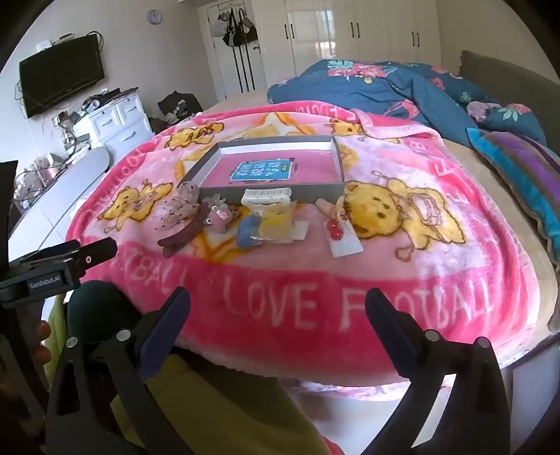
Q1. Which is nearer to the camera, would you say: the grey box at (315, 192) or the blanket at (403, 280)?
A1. The blanket

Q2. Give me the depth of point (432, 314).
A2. 19.0 centimeters

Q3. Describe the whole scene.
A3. A bedroom is seen from above the foot of a bed, with dark gripper jaws in the foreground. The bed has a pink cover printed with yellow bears, and a shallow grey box and several small items lie on it. Behind it are tall pale cupboards, with a dark screen on the wall to the left.

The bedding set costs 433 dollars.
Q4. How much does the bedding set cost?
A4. 433 dollars

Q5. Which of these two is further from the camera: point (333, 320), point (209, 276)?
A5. Point (209, 276)

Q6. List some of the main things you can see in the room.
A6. Bed, blankets, shallow box, wall screen, wardrobe, white drawers

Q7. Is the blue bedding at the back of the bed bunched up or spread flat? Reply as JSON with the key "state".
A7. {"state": "bunched up"}

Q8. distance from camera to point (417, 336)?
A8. 6.3 centimeters

